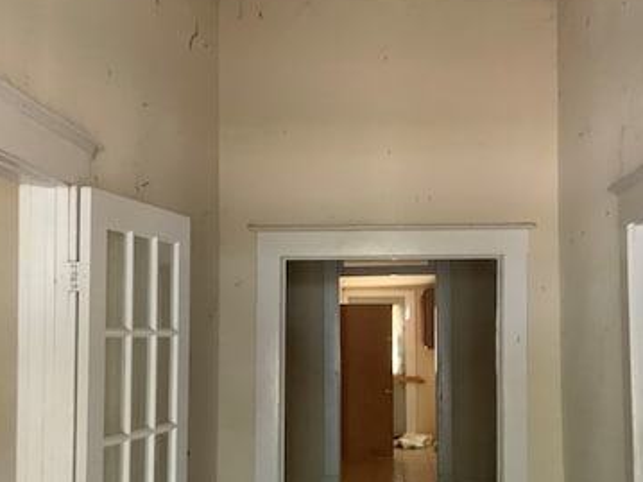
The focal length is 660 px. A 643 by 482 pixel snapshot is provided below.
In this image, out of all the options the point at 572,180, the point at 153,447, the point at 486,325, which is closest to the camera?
the point at 153,447

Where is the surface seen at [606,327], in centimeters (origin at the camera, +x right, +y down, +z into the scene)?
(119, 36, 267)

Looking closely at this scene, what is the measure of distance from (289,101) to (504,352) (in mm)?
1769

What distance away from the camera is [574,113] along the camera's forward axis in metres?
3.19

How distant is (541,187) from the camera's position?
3.47 m

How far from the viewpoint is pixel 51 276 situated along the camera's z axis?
6.40ft

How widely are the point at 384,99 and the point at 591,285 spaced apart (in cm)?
149

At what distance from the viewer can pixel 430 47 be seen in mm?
3629

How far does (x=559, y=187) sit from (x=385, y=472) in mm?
4825

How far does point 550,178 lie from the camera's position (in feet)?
11.4

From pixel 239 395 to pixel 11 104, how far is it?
218cm

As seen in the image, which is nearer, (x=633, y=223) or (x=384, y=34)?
(x=633, y=223)

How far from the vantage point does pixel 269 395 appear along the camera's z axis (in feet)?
11.4

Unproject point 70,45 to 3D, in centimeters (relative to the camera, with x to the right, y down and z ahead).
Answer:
(-74, -57, 205)

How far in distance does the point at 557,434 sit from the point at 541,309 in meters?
0.66

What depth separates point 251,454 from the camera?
346cm

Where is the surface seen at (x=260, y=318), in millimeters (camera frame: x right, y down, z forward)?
(-321, 416, 3527)

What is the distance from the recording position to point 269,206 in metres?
3.60

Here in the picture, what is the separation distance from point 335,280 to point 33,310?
13.9 ft

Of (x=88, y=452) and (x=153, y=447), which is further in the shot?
(x=153, y=447)

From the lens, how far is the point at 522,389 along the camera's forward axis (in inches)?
131

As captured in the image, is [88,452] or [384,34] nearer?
[88,452]

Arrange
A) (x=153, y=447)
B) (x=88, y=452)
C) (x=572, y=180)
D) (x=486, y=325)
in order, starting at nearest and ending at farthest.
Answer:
(x=88, y=452) < (x=153, y=447) < (x=572, y=180) < (x=486, y=325)
